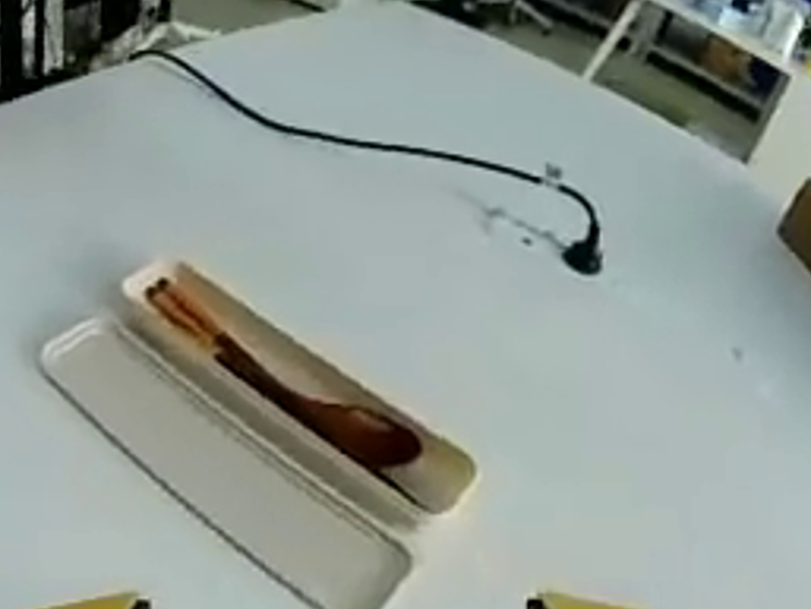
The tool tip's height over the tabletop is 17.7 cm.
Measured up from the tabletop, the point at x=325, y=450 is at 2.1 cm.
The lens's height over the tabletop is 29.8 cm.
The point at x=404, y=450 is 2.3 cm above the tabletop.
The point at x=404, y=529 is 0.0 cm above the tabletop.
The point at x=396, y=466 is 2.1 cm above the tabletop.
